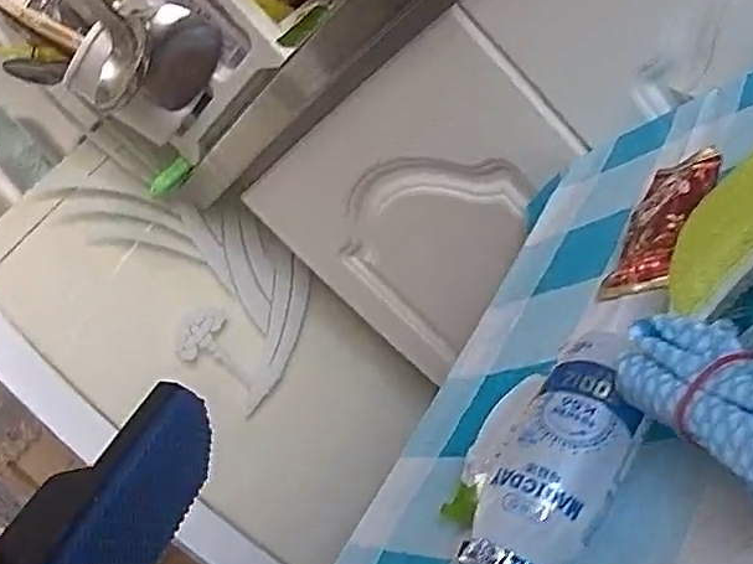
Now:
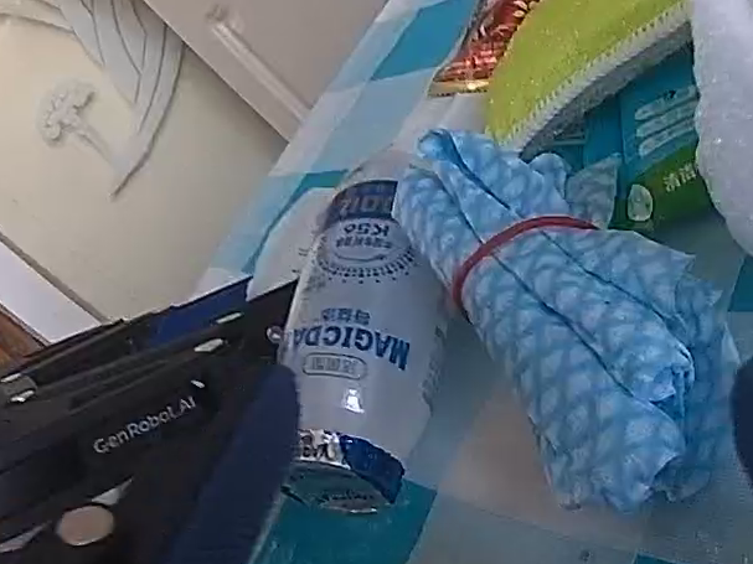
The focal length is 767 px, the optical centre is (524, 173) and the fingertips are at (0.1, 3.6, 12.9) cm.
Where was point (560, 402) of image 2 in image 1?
out of view
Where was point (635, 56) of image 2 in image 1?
out of view
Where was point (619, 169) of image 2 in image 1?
out of view
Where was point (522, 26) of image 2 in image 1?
[683, 233]
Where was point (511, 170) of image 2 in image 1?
[700, 332]
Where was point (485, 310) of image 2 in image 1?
[704, 424]
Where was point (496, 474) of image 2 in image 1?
[717, 550]
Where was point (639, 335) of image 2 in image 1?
out of view
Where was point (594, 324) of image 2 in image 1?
out of view
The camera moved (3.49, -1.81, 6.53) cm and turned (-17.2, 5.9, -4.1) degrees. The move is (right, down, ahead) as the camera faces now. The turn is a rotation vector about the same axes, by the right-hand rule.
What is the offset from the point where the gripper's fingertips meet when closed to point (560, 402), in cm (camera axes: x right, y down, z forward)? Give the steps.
Same point in image 1: out of view, so can't triangulate
Depth: about 12.8 cm
Right of the camera = (x - centre x) * depth / focal length = (560 - 524) * 12.8 / 767 = 0.6 cm
Down from the camera = (y - centre y) * depth / focal length = (402 - 173) * 12.8 / 767 = 3.8 cm
Offset = (right, down, depth) - fingertips = (0.6, 3.8, 12.8) - (0.1, 3.6, 12.9) = (0.5, 0.2, -0.1) cm
If I closed now, would that point be between the fingertips? yes
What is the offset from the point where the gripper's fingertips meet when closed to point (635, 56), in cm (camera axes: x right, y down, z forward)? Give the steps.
Same point in image 1: out of view, so can't triangulate
Depth: about 19.6 cm
Right of the camera = (x - centre x) * depth / focal length = (635 - 524) * 19.6 / 767 = 2.8 cm
Down from the camera = (y - centre y) * depth / focal length = (56 - 173) * 19.6 / 767 = -3.0 cm
Offset = (right, down, depth) - fingertips = (2.8, -3.0, 19.6) - (0.1, 3.6, 12.9) = (2.7, -6.6, 6.7) cm
If I closed now, would that point be between the fingertips? no
